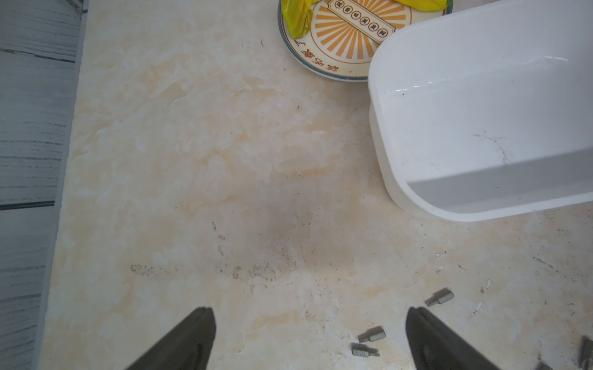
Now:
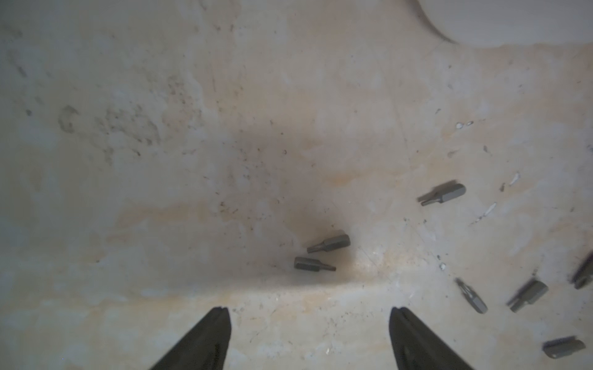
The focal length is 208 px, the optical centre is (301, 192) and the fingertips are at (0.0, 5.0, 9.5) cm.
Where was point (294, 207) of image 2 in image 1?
[347, 311]
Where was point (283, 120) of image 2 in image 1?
[336, 262]
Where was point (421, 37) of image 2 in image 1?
[401, 214]
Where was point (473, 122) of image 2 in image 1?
[446, 252]
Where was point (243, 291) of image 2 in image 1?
out of view
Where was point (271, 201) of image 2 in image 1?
[333, 309]
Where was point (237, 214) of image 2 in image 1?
[315, 318]
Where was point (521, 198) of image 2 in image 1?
[499, 296]
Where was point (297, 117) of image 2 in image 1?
[343, 260]
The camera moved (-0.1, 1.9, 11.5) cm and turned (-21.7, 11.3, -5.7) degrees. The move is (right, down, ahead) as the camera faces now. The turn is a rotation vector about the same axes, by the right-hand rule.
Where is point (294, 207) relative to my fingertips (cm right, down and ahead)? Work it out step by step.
In image 1: (347, 311)
Lens distortion: small, but non-square pixels can throw off triangulation
Estimated depth ≈ 11.7 cm
Right of the camera = (x - centre x) × depth / focal length = (294 - 301) × 11.7 / 208 = -0.4 cm
Down from the camera = (y - centre y) × depth / focal length = (207 - 192) × 11.7 / 208 = 0.8 cm
From the fingertips = (right, down, depth) - fingertips = (-0.4, 0.8, 11.7) - (0.0, 5.0, 9.5) = (-0.4, -4.2, 2.2) cm
Between the fingers? no
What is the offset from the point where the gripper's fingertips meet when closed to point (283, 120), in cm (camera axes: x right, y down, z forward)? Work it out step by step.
In image 1: (336, 262)
Lens distortion: small, but non-square pixels can throw off triangulation
Estimated depth ≈ 10.9 cm
Right of the camera ≈ -0.9 cm
Down from the camera ≈ -3.5 cm
From the fingertips = (right, down, depth) - fingertips = (-0.9, -3.5, 10.9) - (0.0, 5.0, 9.5) = (-0.9, -8.5, 1.4) cm
Between the fingers? no
